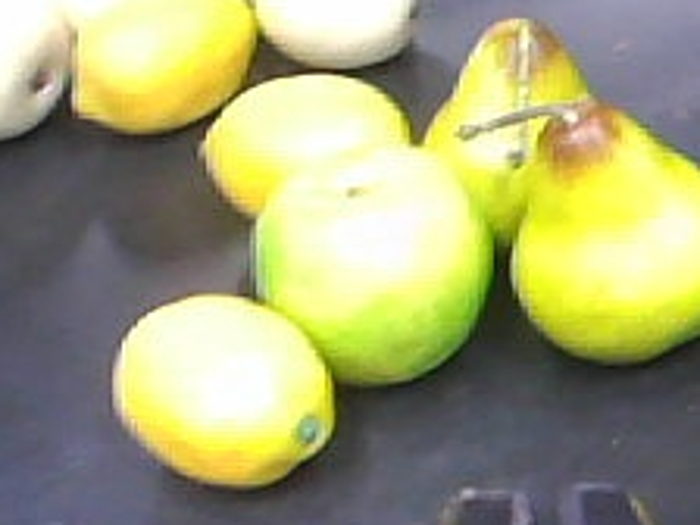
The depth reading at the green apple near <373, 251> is 501 millimeters.
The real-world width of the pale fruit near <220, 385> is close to 73 millimeters.
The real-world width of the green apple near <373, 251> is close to 83 millimeters.
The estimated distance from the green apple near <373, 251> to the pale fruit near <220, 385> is 65 millimeters.
